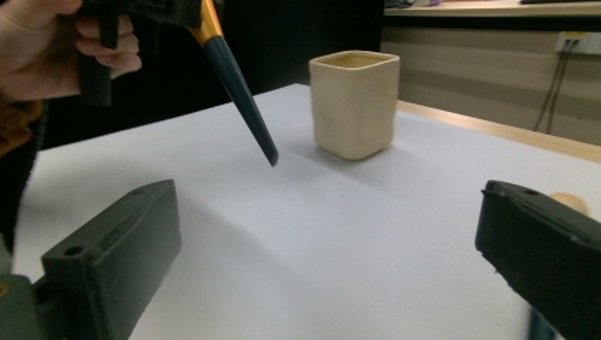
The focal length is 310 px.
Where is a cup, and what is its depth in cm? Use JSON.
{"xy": [353, 74], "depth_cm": 30.4}
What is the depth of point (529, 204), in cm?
7.2
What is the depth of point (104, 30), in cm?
21.9
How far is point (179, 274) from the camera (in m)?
0.232
